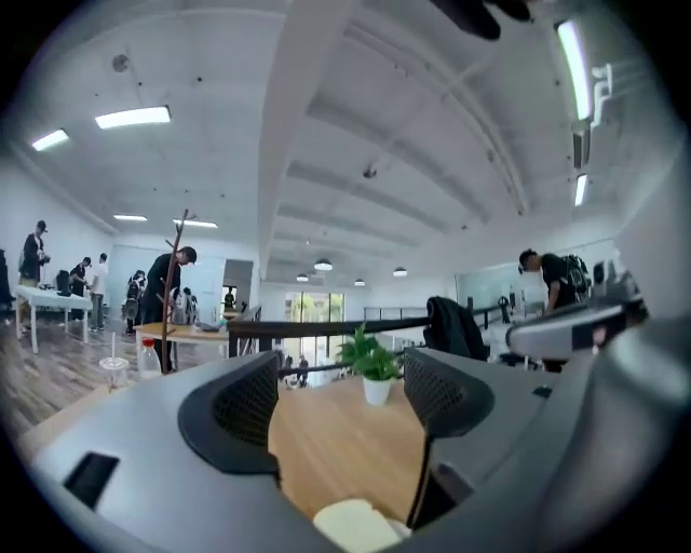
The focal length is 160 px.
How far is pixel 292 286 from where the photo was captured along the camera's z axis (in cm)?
755.6

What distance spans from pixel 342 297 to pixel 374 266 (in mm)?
2243

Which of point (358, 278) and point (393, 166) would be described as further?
point (358, 278)

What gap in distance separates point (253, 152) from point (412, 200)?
152.71 inches

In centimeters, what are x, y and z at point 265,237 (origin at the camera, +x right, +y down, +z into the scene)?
(-138.9, -65.4, 263.3)

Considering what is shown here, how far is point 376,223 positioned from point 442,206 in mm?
2105

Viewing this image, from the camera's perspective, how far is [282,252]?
702.8 centimetres

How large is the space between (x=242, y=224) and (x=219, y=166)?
8.763 feet

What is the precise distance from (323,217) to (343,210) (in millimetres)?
729

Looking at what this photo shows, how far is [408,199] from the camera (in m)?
3.929

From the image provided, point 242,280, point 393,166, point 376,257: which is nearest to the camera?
point 393,166

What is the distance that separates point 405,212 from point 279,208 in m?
3.675

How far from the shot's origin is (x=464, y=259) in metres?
5.515

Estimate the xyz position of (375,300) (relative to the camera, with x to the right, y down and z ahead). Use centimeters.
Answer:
(149.6, 130.2, 796.2)

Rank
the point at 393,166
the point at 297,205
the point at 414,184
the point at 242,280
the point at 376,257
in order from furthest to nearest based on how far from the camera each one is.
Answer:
the point at 376,257 > the point at 242,280 > the point at 297,205 > the point at 414,184 > the point at 393,166

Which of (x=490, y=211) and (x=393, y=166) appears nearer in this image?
(x=393, y=166)

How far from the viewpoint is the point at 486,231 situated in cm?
468.9

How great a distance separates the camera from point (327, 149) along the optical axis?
256.9cm

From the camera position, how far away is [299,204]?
4.258m

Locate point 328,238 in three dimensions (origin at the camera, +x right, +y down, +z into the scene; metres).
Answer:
(-0.628, -1.410, 6.172)

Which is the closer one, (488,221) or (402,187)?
(402,187)

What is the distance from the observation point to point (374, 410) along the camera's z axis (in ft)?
1.507

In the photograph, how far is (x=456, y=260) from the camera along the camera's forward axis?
18.922ft
